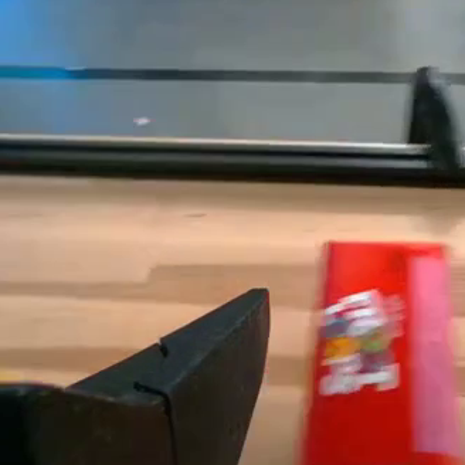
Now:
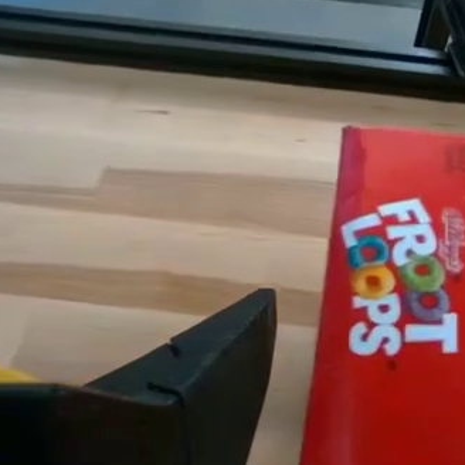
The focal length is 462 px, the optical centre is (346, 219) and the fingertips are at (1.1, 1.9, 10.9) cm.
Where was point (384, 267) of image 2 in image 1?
[347, 338]
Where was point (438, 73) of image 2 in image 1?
[419, 166]
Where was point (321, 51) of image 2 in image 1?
[319, 157]
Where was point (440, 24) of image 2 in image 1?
[418, 125]
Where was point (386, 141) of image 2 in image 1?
[350, 251]
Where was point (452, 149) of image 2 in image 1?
[394, 254]
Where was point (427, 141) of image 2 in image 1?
[377, 248]
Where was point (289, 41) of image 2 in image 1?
[293, 151]
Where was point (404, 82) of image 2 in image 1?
[393, 176]
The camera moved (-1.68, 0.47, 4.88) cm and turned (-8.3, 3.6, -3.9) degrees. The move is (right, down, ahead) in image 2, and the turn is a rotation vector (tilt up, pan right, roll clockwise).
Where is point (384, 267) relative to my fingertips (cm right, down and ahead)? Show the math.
Match in image 1: (347, 338)
Lens distortion: small
Corrected for the turn = (347, 338) rotated by (8.3, -3.6, 3.9) degrees = (313, 268)
Shift in x = 313 - 384 = -71 px
Pixels from centre = 313 - 346 = -33 px
Depth = (focal length * move right - pixels from centre * move ahead) / shift = (462 * (-1.68) - (-33) * 4.88) / (-71) = (-776.16 - (-161.04)) / (-71) = -615.12 / (-71) = 8.7 cm
Right of the camera = (x - centre x) * depth / focal length = (384 - 346) * 8.7 / 462 = 0.7 cm
Down from the camera = (y - centre y) * depth / focal length = (267 - 219) * 8.7 / 462 = 0.9 cm
From the fingertips = (right, down, depth) - fingertips = (0.7, 0.9, 8.7) - (1.1, 1.9, 10.9) = (-0.4, -1.0, -2.2) cm
Is that point where the fingertips would close? maybe
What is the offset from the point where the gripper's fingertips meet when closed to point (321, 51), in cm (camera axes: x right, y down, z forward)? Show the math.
Match in image 1: (319, 157)
Lens distortion: small
Corrected for the turn = (319, 157) rotated by (8.3, -3.6, 3.9) degrees = (295, 84)
Shift in y = 84 - 51 = 33 px
Pixels from centre = 84 - 219 = -135 px
Depth = (focal length * move down - pixels from centre * move ahead) / shift = (462 * 0.47 - (-135) * 4.88) / 33 = (217.14 - (-658.8)) / 33 = 875.94 / 33 = 26.5 cm
Right of the camera = (x - centre x) * depth / focal length = (321 - 346) * 26.5 / 462 = -1.4 cm
Down from the camera = (y - centre y) * depth / focal length = (51 - 219) * 26.5 / 462 = -9.6 cm
From the fingertips = (right, down, depth) - fingertips = (-1.4, -9.6, 26.5) - (1.1, 1.9, 10.9) = (-2.5, -11.5, 15.6) cm
Is that point where the fingertips would close? no
